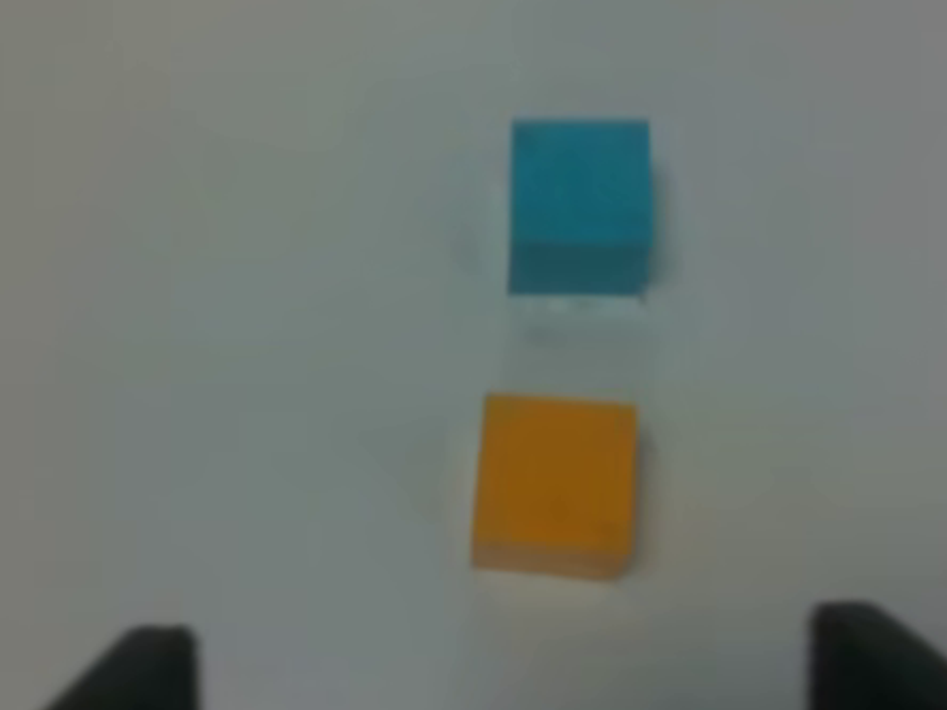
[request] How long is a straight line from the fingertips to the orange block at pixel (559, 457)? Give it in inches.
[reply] Something like 8.4 in.
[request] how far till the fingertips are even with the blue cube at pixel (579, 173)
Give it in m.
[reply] Approximately 0.256 m.
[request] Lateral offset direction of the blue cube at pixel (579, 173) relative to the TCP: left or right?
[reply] right
